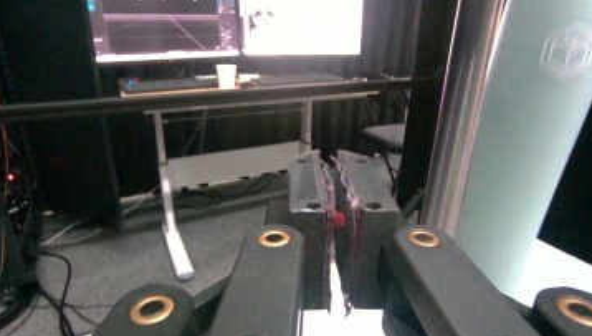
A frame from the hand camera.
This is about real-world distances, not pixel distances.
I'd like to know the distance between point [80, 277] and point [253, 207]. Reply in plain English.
Straight-line distance, point [80, 277] to point [253, 207]: 3.0 ft.
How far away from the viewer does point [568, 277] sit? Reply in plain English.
The distance from the camera to point [568, 277] is 1.8 ft.
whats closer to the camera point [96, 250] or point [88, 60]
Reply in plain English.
Comparing how far point [96, 250] and point [88, 60] are from the camera, the nearer is point [88, 60].
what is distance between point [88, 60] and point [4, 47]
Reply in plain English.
Measured in 3D, the distance from point [88, 60] to point [4, 47] is 1.7 ft.
